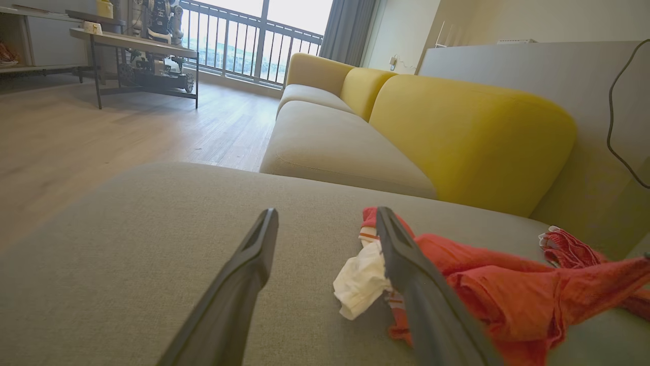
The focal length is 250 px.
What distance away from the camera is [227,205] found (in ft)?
1.204

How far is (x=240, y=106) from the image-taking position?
2690 mm

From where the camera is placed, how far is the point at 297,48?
11.757 feet

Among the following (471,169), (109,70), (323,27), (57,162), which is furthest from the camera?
(323,27)

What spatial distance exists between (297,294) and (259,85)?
393.8cm

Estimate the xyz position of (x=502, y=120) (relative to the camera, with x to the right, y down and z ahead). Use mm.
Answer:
(513, -212, 705)

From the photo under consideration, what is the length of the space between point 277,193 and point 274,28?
3.879m

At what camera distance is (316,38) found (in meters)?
3.532

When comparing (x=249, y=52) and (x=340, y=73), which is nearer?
(x=340, y=73)

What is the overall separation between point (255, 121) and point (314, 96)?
0.670 m

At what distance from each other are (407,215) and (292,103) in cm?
123.1

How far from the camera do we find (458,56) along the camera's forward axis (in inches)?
55.05

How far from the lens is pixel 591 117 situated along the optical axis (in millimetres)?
697

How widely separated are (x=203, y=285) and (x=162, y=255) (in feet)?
0.207

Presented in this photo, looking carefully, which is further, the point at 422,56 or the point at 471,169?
the point at 422,56

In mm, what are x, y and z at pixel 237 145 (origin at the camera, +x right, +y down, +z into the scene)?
(-583, -320, 1642)

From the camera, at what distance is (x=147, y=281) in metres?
0.233

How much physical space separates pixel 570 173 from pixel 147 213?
1076 millimetres

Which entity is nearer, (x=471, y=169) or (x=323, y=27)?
(x=471, y=169)

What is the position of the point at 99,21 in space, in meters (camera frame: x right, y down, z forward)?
(-1.991, -1.516, 2.049)

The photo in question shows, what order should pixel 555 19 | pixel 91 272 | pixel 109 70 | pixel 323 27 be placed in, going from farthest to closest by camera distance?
1. pixel 323 27
2. pixel 109 70
3. pixel 555 19
4. pixel 91 272

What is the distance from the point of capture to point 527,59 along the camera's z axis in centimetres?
94.1

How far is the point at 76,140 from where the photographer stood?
1187mm
